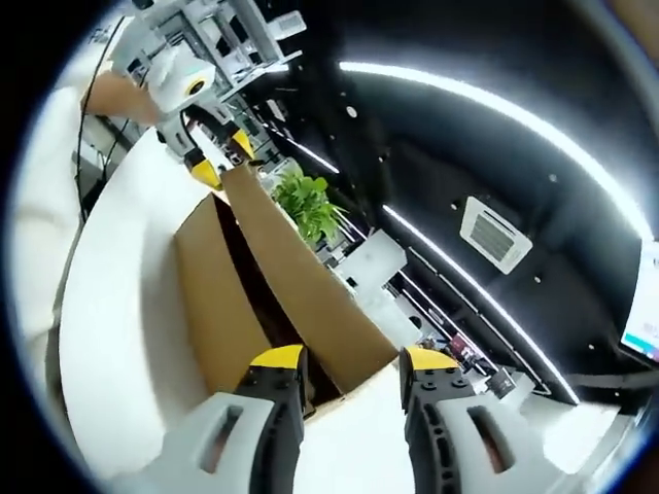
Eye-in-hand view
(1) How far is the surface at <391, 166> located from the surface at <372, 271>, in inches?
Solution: approx 115.6 inches
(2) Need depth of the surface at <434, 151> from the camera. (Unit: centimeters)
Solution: It's 241.4 centimeters away.
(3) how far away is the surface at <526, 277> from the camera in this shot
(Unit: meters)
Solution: The depth is 2.258 meters.
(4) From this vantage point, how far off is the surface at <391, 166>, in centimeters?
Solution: 343.0 centimeters, roughly.
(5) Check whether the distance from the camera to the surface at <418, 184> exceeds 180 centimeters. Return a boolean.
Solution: True
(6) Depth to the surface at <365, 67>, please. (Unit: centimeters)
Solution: 181.6 centimeters or so.
